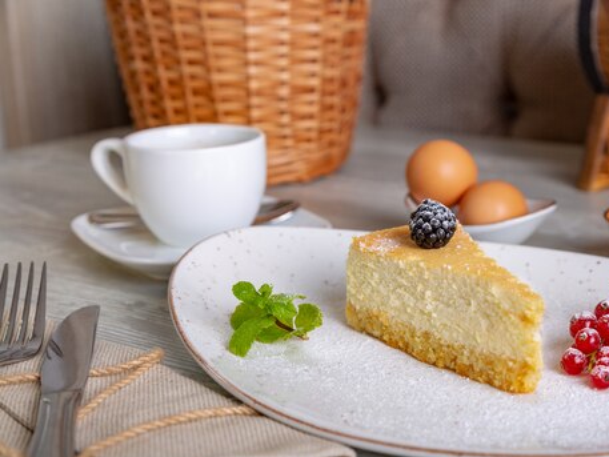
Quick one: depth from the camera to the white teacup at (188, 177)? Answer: 68.3 centimeters.
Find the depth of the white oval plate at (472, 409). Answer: 53.4 centimeters.
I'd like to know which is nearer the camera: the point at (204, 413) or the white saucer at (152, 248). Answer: The point at (204, 413).
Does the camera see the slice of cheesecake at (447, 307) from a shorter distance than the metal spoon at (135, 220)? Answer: Yes.
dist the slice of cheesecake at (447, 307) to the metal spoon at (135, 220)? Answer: 24.3 centimeters.
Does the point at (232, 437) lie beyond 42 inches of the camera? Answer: No.
